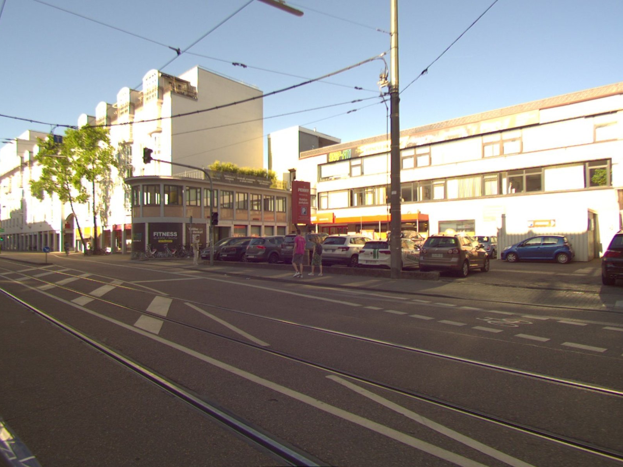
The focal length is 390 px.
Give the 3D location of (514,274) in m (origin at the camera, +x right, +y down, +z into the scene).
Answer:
(8.39, 1.65, 16.25)

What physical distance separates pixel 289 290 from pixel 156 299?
4.30 meters

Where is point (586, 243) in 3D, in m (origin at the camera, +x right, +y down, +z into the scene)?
(14.62, 0.53, 20.98)

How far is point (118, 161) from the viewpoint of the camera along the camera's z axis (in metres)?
46.4

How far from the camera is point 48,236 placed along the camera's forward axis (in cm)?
6499

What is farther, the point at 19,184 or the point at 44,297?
the point at 19,184

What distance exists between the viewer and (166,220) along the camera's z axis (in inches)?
1247

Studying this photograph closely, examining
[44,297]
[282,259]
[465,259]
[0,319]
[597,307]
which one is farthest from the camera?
[282,259]

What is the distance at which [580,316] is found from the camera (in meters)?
8.22

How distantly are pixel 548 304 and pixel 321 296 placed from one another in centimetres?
592

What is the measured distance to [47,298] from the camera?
11.0m

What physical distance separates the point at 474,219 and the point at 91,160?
39.1m

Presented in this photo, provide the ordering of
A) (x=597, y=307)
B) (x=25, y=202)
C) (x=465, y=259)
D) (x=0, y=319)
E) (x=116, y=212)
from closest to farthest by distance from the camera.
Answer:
(x=0, y=319) < (x=597, y=307) < (x=465, y=259) < (x=116, y=212) < (x=25, y=202)

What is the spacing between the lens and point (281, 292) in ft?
42.1

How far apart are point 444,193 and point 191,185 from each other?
70.3 feet

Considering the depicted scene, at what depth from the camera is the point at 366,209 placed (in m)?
38.3

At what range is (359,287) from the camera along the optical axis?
13534 millimetres

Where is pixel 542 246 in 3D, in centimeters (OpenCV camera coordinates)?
(1214, 64, 2066)

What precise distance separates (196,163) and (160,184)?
917cm

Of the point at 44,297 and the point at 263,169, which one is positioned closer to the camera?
the point at 44,297

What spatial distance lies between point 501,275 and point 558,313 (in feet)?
26.6

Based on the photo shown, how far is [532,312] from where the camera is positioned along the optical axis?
8.71 m

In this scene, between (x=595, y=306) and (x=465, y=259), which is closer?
(x=595, y=306)
